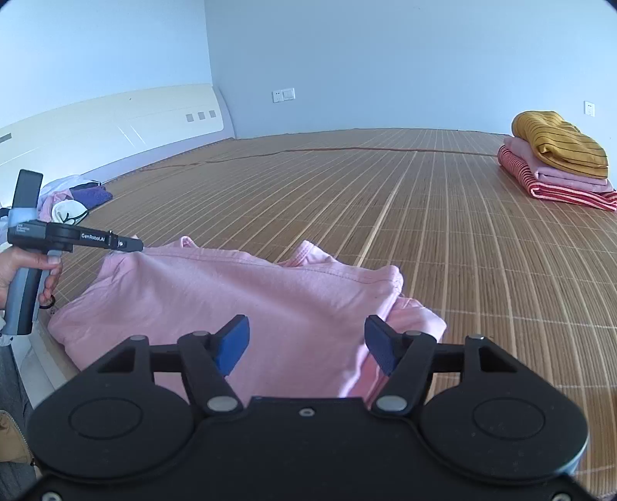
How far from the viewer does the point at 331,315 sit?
0.671ft

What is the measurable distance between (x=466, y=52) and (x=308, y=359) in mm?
1844

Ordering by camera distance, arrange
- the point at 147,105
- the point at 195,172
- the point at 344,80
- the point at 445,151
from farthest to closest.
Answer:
the point at 344,80 → the point at 147,105 → the point at 195,172 → the point at 445,151

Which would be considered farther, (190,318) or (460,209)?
(460,209)

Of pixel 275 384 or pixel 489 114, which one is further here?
pixel 489 114

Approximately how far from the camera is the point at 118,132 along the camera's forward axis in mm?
1247

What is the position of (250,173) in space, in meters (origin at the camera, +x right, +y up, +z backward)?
(-0.139, 0.200, -0.693)

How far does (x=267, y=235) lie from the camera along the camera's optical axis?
35.0 centimetres

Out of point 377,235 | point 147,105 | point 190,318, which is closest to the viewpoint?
point 190,318

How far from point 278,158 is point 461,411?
87.8 cm

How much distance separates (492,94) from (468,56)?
10.58 inches

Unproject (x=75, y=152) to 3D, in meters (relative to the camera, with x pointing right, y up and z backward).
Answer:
(-1.169, 0.513, -1.034)

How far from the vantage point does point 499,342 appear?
156 millimetres

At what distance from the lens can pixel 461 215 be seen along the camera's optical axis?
1.071 feet

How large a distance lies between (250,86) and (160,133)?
0.781 metres

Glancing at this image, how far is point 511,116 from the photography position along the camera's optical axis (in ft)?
4.027

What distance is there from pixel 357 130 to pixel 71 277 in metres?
1.555

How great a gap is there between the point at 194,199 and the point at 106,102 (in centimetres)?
130.4

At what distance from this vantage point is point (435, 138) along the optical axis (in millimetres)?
1030

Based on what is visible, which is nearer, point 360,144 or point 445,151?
point 445,151

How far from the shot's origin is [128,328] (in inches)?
8.78

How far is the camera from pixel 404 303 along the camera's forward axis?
0.619 feet

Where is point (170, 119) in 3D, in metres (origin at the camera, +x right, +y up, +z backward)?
(-0.872, 0.861, -1.557)
